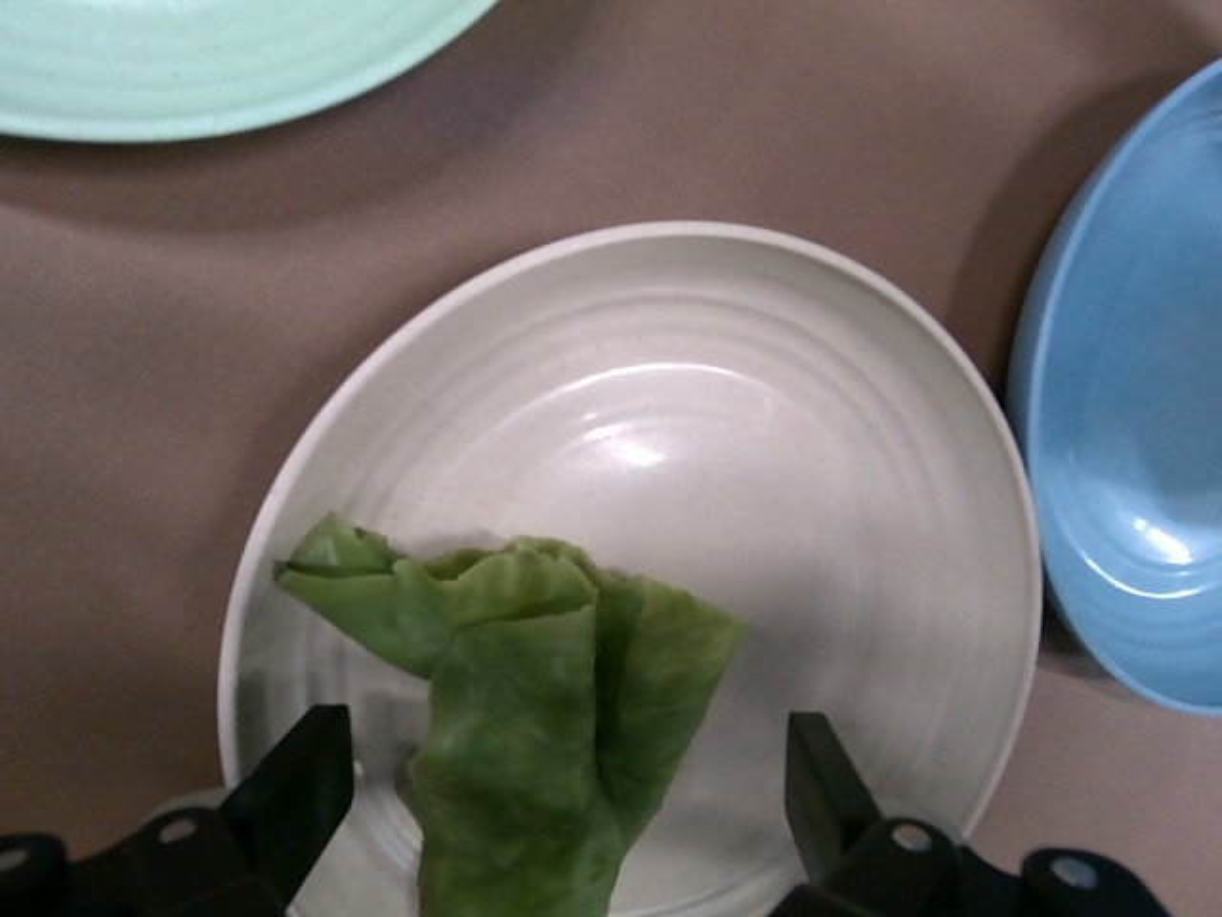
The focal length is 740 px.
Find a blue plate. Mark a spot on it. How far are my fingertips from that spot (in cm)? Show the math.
Where the fingertips would meet: pixel (570, 746), depth ≈ 16.4 cm
Blue plate: pixel (1117, 348), depth ≈ 21.5 cm
Ahead = object depth − fingertip depth = 21.5 − 16.4 = 5.1 cm
Right of the fingertips ≈ 15.7 cm
Down from the fingertips ≈ -9.7 cm
Straight-line distance = √(ahead² + right² + down²) = √(5.1² + 15.7² + (-9.7)²) = 19.1 cm
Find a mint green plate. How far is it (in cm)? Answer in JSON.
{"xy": [121, 71], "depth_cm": 12.5}
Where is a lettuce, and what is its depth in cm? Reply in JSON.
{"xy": [575, 673], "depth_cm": 14.4}
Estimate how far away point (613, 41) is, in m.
0.162
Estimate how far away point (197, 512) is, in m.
0.152
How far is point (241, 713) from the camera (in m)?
0.137
